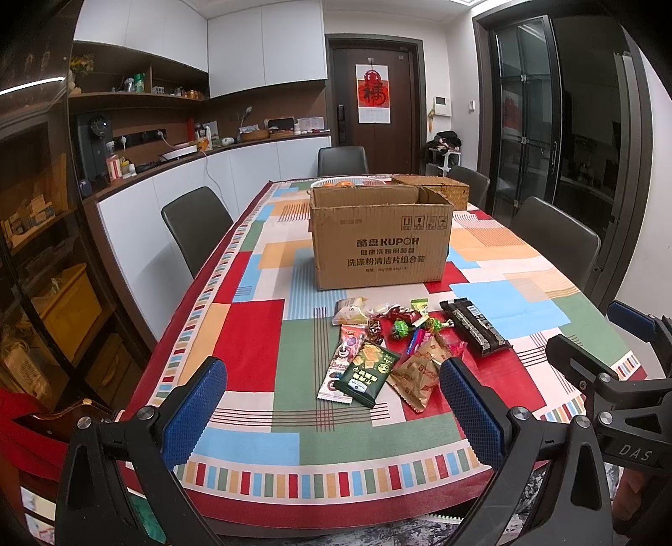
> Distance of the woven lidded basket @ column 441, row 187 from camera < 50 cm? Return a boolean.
false
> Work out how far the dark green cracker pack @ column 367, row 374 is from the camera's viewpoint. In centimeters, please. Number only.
29
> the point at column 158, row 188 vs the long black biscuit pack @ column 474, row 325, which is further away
point at column 158, row 188
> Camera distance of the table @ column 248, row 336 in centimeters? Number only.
37
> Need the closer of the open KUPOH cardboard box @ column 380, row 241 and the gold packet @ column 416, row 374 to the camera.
gold packet
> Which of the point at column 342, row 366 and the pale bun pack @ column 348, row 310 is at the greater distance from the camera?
pale bun pack @ column 348, row 310
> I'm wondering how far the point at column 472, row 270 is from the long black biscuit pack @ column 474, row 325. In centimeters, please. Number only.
20
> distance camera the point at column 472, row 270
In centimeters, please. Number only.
49
